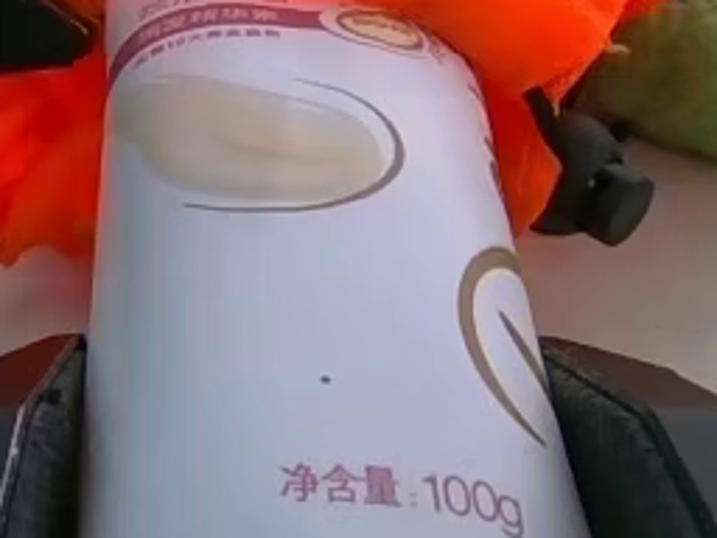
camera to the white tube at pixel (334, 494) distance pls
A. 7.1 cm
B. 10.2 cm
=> A.
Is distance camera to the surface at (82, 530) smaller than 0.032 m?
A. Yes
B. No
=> B.
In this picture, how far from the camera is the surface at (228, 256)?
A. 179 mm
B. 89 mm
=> B.
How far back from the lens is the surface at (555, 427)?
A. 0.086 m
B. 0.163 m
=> A.
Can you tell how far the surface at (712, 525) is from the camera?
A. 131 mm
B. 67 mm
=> B.
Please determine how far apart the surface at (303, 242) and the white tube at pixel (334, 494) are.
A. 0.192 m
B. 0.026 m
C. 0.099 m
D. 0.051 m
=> B.
